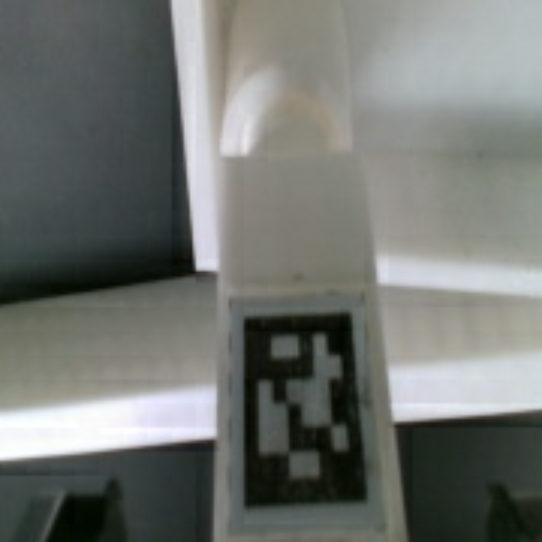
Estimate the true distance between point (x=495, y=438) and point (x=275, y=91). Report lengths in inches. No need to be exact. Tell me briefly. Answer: About 7 inches.
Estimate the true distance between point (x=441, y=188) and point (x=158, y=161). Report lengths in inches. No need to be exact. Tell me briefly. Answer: About 4 inches.
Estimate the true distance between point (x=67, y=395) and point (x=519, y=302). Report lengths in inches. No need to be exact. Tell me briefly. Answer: About 6 inches.
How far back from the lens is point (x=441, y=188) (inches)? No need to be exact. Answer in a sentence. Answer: Its depth is about 6 inches.
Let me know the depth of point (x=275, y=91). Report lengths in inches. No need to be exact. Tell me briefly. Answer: Looks like 4 inches.
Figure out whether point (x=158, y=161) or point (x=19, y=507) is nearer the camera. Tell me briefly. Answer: Going with point (x=158, y=161).
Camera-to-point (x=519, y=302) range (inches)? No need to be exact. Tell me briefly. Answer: Maybe 6 inches.
